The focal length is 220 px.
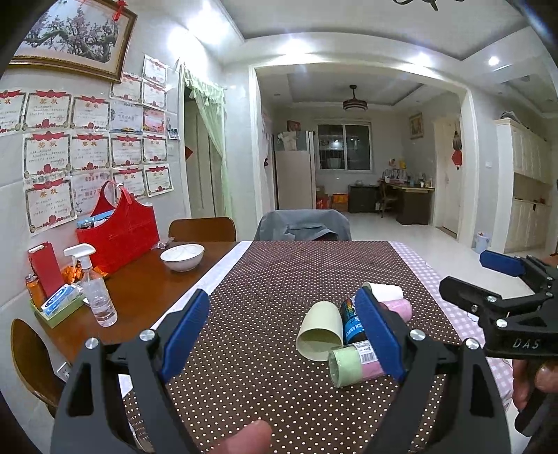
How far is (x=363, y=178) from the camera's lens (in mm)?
4735

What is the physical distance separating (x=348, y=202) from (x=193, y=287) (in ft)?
14.98

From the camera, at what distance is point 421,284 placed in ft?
1.63

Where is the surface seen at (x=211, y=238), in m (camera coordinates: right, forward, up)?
(-0.372, 1.120, -0.025)

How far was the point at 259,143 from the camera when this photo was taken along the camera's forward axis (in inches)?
99.72

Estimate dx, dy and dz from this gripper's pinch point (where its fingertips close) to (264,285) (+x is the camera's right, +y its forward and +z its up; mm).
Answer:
(-44, 457, -111)

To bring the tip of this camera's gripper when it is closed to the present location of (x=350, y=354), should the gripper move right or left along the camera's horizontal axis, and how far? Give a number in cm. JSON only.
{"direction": "right", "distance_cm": 10.0}

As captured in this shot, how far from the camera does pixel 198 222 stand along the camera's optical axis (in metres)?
1.15

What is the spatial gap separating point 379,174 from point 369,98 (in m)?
1.83

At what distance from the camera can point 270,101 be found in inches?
140.62

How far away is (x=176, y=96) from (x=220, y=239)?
4.100ft

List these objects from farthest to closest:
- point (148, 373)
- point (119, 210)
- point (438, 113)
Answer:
point (438, 113) → point (119, 210) → point (148, 373)

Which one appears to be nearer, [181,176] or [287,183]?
[181,176]

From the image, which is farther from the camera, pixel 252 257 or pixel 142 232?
pixel 142 232

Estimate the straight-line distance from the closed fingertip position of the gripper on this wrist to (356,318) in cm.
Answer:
27.4

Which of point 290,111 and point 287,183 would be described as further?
point 290,111

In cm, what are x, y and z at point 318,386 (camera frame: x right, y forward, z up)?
(6.0, 26.8, -23.7)

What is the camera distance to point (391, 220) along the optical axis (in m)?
3.83

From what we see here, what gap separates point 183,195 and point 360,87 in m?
3.69

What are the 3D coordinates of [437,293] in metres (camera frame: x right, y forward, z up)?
(0.426, 0.452, -0.161)

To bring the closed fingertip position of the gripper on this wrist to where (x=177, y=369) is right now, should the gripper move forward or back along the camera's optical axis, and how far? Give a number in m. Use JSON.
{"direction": "back", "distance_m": 0.064}

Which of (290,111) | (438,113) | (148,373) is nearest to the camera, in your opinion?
(148,373)

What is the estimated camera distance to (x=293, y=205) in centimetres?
402.9

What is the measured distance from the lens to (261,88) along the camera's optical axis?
2.92m

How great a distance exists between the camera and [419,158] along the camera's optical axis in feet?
11.85

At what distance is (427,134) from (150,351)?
4723 millimetres

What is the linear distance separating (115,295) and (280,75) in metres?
3.48
